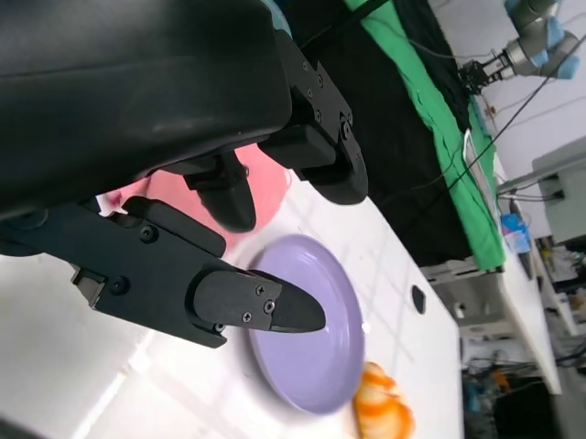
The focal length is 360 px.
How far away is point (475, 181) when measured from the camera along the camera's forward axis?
3.434 ft

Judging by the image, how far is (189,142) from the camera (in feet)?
0.23

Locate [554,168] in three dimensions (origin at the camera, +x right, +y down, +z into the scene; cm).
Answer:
(101.6, -20.2, 142.6)

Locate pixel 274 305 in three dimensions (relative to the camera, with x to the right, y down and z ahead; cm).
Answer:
(-0.7, 2.6, 11.1)

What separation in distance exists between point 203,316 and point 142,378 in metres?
0.22

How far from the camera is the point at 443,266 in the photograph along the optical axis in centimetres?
109.8

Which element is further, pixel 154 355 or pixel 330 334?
pixel 330 334

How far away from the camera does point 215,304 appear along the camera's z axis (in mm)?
98

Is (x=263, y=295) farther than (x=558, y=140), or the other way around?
(x=558, y=140)

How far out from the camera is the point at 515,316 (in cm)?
115.2

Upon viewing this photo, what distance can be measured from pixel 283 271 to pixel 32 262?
0.25m

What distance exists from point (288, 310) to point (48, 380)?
20.0cm

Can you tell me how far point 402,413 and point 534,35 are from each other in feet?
3.41

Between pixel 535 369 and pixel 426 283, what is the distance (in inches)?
89.63

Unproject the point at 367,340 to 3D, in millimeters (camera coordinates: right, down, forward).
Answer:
(101, 176, 525)

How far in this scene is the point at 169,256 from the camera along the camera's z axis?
90 millimetres

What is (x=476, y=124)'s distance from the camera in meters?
1.35

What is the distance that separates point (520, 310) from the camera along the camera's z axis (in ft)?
3.83

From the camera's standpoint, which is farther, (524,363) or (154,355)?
(524,363)

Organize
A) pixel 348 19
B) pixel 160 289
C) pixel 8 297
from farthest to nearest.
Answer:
pixel 348 19
pixel 8 297
pixel 160 289

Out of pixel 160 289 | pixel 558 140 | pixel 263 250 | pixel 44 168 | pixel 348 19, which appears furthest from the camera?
pixel 558 140

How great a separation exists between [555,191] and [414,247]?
0.77 meters

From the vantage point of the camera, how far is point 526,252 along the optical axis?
1.49 m
